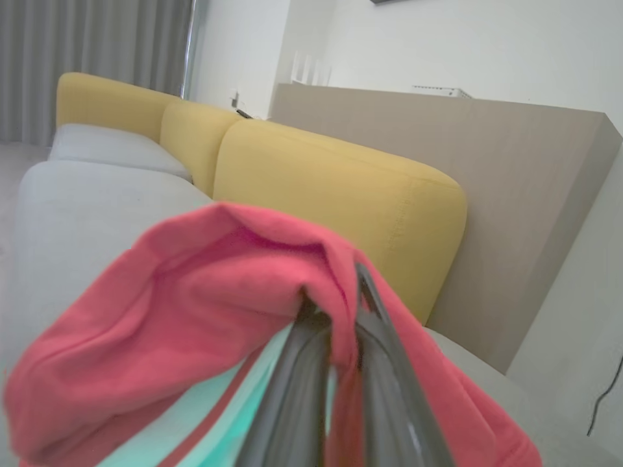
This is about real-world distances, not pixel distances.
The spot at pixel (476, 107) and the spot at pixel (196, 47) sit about 2.83 m from each other.
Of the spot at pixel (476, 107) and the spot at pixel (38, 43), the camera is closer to the spot at pixel (476, 107).
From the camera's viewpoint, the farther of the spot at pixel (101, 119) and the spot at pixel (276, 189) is the spot at pixel (101, 119).
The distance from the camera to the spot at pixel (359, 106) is 1.24 m.
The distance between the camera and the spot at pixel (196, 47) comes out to 2.91 m.
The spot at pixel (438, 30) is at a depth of 1.25 m.
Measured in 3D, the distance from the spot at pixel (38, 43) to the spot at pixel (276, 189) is 2.82 m.
